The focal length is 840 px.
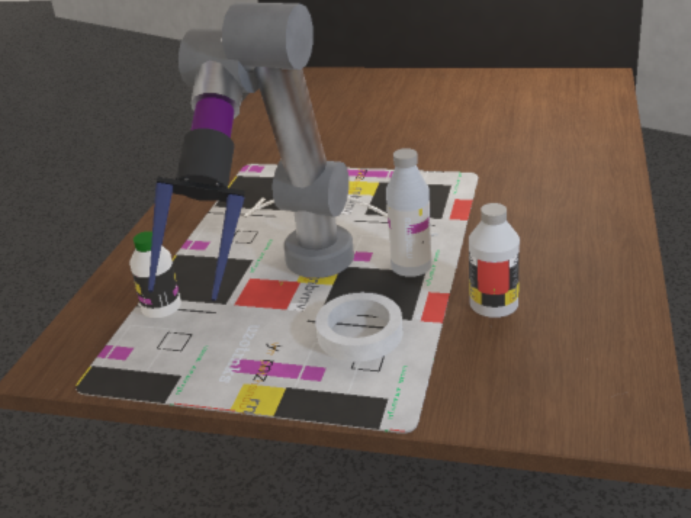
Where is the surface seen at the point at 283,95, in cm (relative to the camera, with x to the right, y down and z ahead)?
(-7.2, -19.2, 97.0)

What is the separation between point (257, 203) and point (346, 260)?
0.244 meters

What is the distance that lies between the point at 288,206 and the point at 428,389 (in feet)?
1.036

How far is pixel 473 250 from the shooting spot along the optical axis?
100.6 centimetres

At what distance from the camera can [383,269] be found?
114.6cm

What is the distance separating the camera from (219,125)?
3.026 ft

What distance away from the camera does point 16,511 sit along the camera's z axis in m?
2.005

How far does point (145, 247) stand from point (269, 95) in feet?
0.824

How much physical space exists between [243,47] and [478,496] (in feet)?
4.357

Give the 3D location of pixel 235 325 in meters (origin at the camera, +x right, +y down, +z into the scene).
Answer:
(-0.138, 0.083, 1.068)

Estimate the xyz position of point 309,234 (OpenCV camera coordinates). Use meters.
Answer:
(-0.048, -0.034, 1.124)

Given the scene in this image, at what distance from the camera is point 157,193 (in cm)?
88.6

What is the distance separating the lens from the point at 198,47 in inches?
37.72

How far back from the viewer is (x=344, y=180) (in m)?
1.115

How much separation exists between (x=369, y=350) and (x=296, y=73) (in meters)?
0.333

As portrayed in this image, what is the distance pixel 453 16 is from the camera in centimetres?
171.0

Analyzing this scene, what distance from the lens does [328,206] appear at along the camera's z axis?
107.7 centimetres
